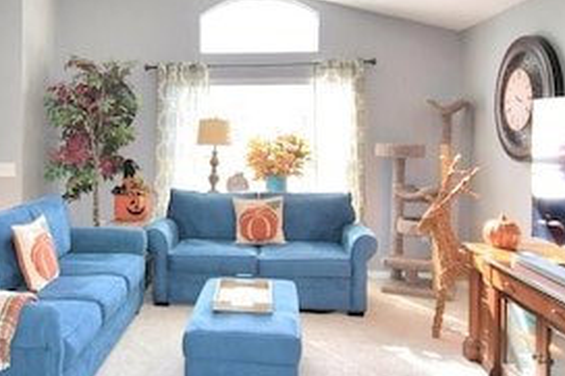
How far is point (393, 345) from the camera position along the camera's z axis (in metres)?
4.14

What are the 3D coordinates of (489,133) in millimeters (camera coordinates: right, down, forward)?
(1617, -457, 5358)

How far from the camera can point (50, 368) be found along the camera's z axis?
262 centimetres

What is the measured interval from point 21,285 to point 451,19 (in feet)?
13.5

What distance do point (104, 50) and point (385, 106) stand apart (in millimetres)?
2698

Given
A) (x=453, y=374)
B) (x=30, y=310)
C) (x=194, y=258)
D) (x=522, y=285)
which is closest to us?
(x=30, y=310)

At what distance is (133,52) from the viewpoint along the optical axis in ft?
18.8

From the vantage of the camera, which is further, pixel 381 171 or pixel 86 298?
pixel 381 171

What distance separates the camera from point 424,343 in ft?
13.8

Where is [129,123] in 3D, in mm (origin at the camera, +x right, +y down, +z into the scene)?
(-1388, -582, 5429)

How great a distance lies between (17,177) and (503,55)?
3.95 meters

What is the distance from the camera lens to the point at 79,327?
9.49 ft

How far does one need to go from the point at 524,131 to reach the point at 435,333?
1500 millimetres

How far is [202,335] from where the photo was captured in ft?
9.81

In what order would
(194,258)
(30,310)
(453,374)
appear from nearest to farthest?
(30,310)
(453,374)
(194,258)

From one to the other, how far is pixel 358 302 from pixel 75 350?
2413 millimetres

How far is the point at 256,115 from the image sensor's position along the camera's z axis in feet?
19.3

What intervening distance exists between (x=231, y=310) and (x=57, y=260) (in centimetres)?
130

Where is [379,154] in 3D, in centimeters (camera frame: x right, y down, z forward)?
(79, -30, 554)

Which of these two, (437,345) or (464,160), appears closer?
(437,345)

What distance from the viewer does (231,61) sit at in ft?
19.0

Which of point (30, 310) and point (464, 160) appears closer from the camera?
point (30, 310)

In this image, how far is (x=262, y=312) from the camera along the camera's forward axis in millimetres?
3255
